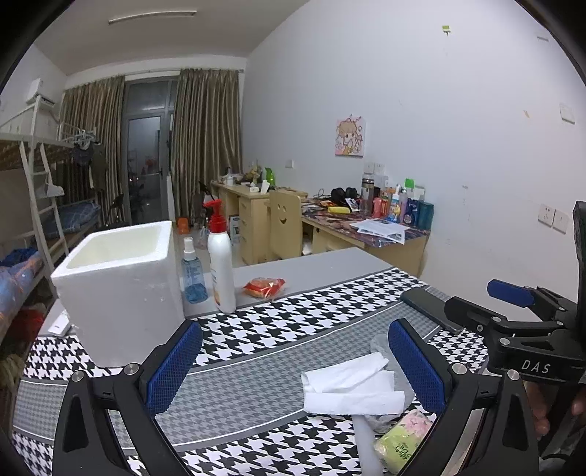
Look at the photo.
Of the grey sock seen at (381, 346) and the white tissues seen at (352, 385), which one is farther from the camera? Probably the grey sock.
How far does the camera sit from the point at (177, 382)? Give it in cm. About 7.5 centimetres from the camera.
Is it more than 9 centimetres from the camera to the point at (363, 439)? Yes.
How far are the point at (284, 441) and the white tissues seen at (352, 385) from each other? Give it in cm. Roughly 10.0 centimetres.
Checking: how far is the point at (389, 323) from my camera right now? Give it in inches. Somewhere near 15.0 inches.
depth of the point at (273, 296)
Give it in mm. Depth: 444 millimetres.
